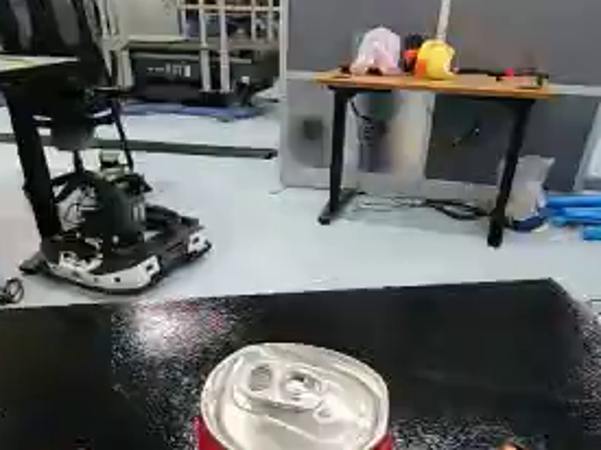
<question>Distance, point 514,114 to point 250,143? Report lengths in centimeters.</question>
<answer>approx. 221 cm</answer>
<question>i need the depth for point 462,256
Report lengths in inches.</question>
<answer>approx. 100 in</answer>
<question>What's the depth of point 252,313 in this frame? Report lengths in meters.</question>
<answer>approx. 0.39 m</answer>
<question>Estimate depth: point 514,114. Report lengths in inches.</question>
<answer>approx. 105 in</answer>
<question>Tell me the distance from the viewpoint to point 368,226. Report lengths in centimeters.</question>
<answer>approx. 288 cm</answer>
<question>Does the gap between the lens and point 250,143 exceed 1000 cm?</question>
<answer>nope</answer>
